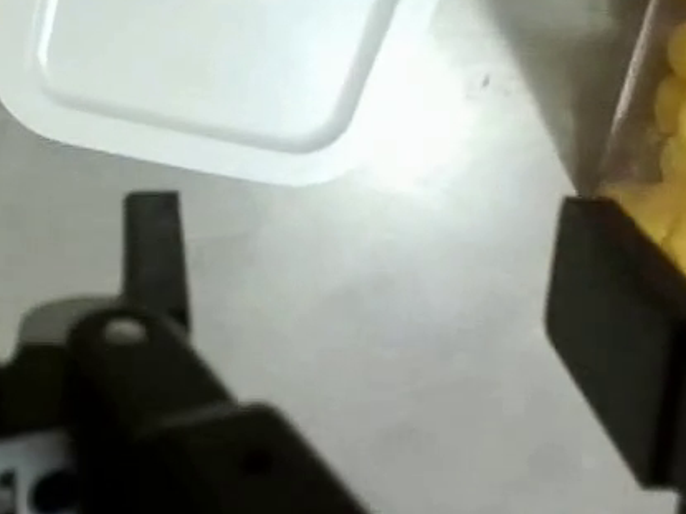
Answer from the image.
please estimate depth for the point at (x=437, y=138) about 35.8cm
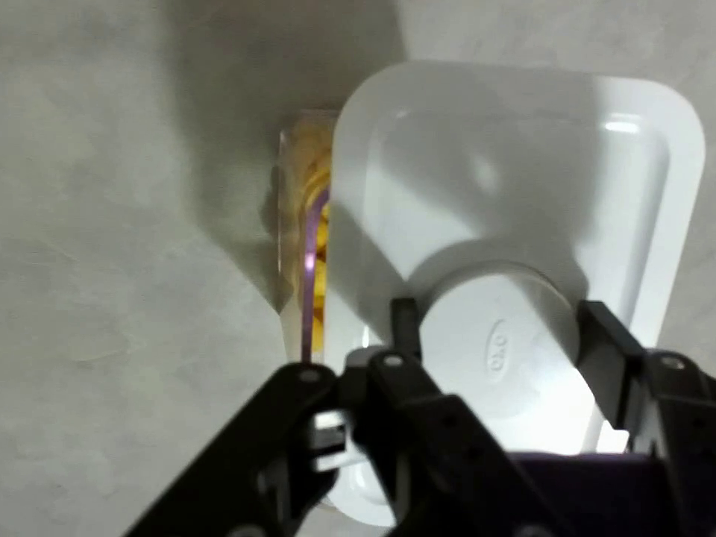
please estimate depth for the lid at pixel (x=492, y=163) about 15.0cm
